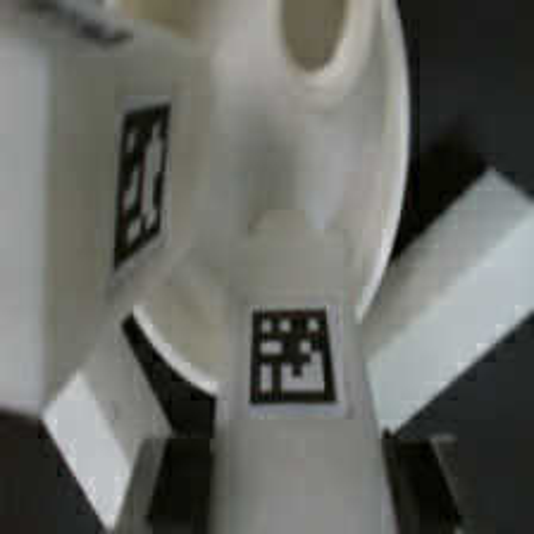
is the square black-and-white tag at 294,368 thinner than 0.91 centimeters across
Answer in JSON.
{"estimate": false}
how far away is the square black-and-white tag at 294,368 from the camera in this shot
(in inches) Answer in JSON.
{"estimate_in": 3.2}
